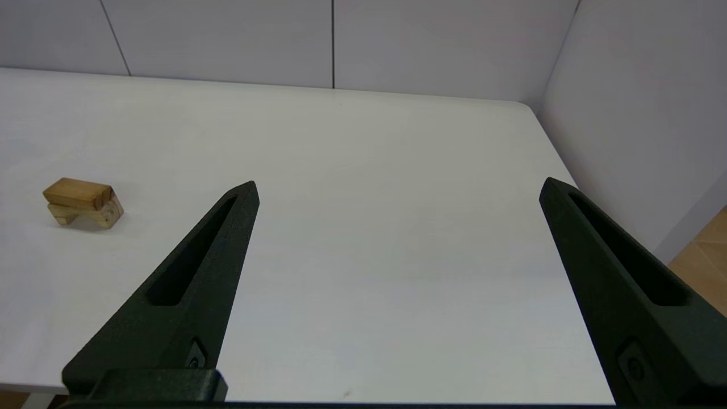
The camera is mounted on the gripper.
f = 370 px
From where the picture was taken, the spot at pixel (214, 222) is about 3.9 inches away.
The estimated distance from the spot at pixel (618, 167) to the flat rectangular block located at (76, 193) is 25.7 inches.
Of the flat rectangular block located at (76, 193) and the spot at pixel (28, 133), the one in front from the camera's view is the flat rectangular block located at (76, 193).
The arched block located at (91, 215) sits 15.7 inches from the camera.
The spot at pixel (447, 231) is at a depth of 17.2 inches.
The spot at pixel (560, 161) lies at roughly 22.4 inches from the camera.
